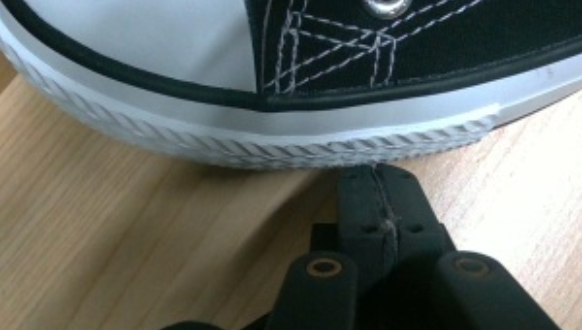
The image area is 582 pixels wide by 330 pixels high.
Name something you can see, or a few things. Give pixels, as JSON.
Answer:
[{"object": "black-and-white canvas sneaker", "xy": [311, 41]}]

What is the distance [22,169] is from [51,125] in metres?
0.014

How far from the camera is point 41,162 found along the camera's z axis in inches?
4.60

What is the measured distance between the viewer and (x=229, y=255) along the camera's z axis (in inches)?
4.32

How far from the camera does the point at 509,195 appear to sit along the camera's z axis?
0.339ft

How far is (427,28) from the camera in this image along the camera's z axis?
0.072 metres

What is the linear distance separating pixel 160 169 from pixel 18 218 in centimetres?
3.9

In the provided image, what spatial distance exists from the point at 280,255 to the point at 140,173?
42mm

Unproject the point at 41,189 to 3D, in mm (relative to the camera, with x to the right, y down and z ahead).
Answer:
(-65, 7, 116)

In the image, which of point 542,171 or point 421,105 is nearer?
point 421,105

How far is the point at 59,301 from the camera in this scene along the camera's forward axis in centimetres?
11.2

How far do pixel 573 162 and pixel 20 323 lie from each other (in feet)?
0.490

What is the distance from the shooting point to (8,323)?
11.3 centimetres

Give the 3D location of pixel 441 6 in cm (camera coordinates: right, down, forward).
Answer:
(2.6, -2.7, 7.2)

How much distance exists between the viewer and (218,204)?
112 millimetres

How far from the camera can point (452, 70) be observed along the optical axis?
0.072 meters

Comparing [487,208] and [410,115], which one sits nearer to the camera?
[410,115]

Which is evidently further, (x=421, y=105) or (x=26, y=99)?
(x=26, y=99)
